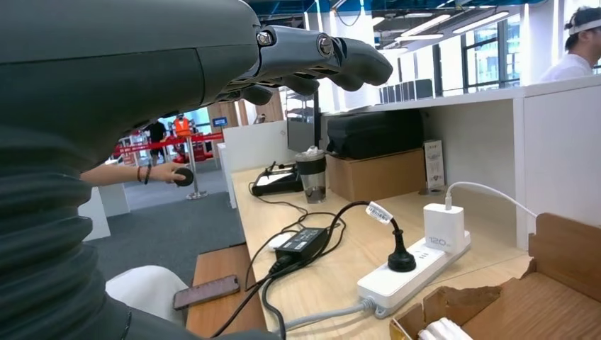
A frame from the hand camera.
Between the spot at (534, 240) and the spot at (557, 210), the one lying at greater depth is the spot at (557, 210).
The spot at (590, 232) lies at roughly 234 millimeters from the camera.
The distance separating the spot at (534, 240) and the spot at (557, 210) is roughly 255 millimeters.
